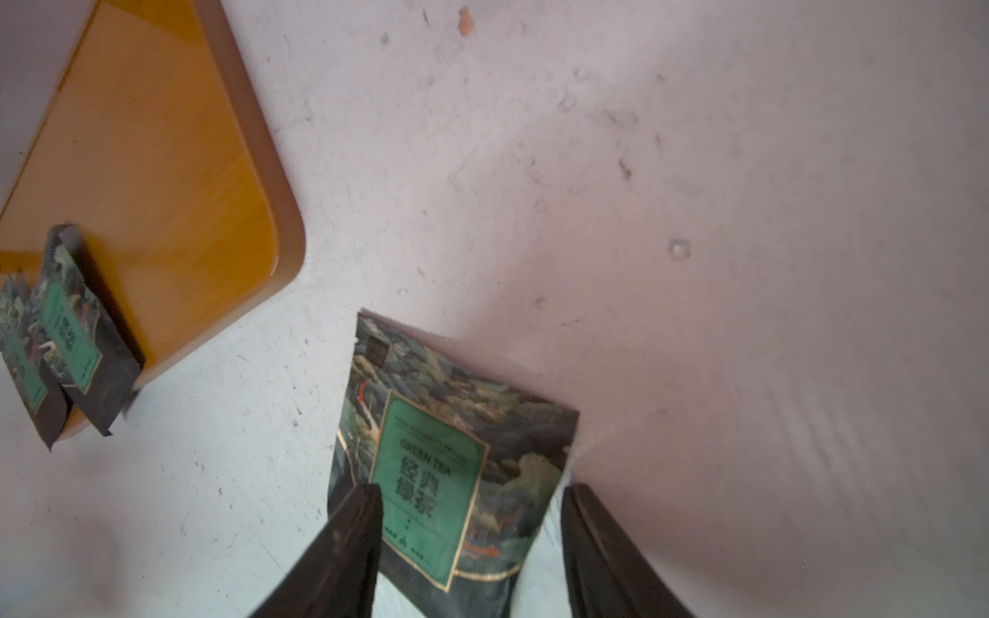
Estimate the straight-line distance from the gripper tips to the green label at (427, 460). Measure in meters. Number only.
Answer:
0.023
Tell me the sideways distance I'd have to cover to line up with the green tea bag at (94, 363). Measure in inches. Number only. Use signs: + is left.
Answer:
7.8
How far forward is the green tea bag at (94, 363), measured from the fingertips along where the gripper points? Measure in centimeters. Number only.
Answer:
8.3
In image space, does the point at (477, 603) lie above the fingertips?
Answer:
no
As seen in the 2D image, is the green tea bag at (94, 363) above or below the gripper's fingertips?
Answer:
above
